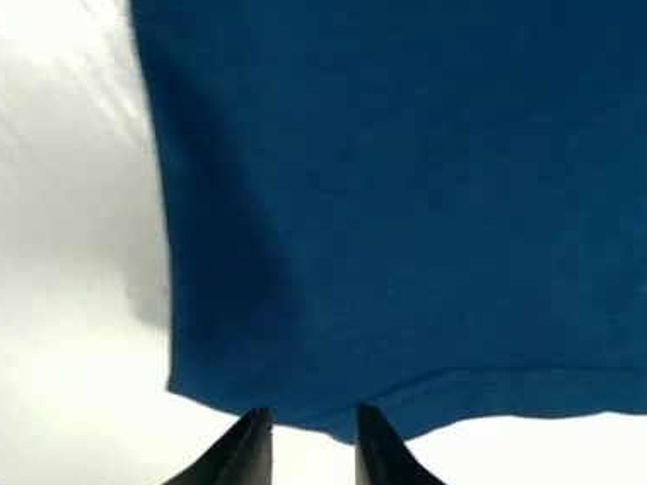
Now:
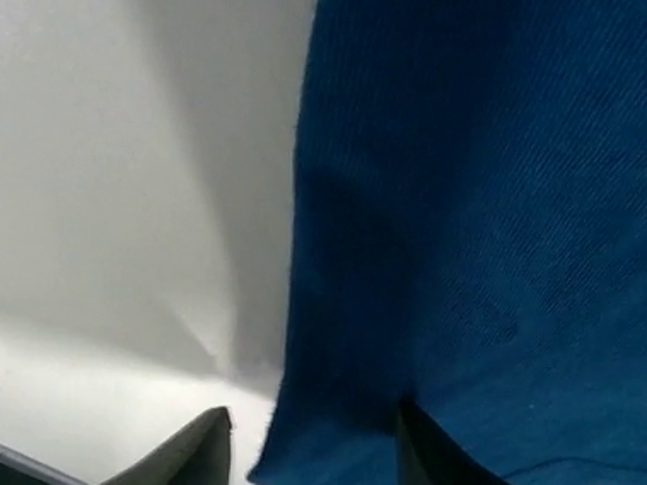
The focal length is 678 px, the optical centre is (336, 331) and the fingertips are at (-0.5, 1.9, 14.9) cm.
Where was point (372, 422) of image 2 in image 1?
[263, 326]
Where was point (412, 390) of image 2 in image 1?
[285, 275]
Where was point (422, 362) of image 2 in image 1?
[282, 243]
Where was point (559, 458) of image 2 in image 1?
[443, 368]
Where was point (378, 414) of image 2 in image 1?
[265, 312]
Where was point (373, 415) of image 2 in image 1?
[261, 315]
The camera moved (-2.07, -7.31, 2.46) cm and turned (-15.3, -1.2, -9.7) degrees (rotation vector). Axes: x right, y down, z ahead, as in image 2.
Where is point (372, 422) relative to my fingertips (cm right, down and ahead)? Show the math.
Match in image 1: (263, 326)
Lens distortion: small
Corrected for the turn = (263, 326) rotated by (15.3, 1.2, 9.7) degrees = (292, 129)
Shift in y = 129 − 422 = -293 px
Pixels from centre = 129 − 331 = -202 px
Depth = (focal length × move down − pixels from centre × move ahead) / shift = (678 × (-7.31) − (-202) × 2.46) / (-293) = (-4956.18 − (-496.92)) / (-293) = -4459.26 / (-293) = 15.2 cm
Right of the camera = (x − centre x) × depth / focal length = (372 − 336) × 15.2 / 678 = 0.8 cm
Down from the camera = (y − centre y) × depth / focal length = (422 − 331) × 15.2 / 678 = 2.0 cm
Offset = (right, down, depth) − fingertips = (0.8, 2.0, 15.2) − (-0.5, 1.9, 14.9) = (1.3, 0.1, 0.3) cm
Would the fingertips close on that exact spot? yes
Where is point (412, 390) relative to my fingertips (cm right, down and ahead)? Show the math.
Match in image 1: (285, 275)
Lens distortion: small
Corrected for the turn = (285, 275) rotated by (15.3, 1.2, 9.7) degrees = (323, 78)
Shift in y = 78 − 390 = -312 px
Pixels from centre = 78 − 331 = -253 px
Depth = (focal length × move down − pixels from centre × move ahead) / shift = (678 × (-7.31) − (-253) × 2.46) / (-312) = (-4956.18 − (-622.38)) / (-312) = -4333.8 / (-312) = 13.9 cm
Right of the camera = (x − centre x) × depth / focal length = (412 − 336) × 13.9 / 678 = 1.6 cm
Down from the camera = (y − centre y) × depth / focal length = (390 − 331) × 13.9 / 678 = 1.2 cm
Offset = (right, down, depth) − fingertips = (1.6, 1.2, 13.9) − (-0.5, 1.9, 14.9) = (2.1, -0.7, -1.0) cm
Would the fingertips close on that exact spot? maybe
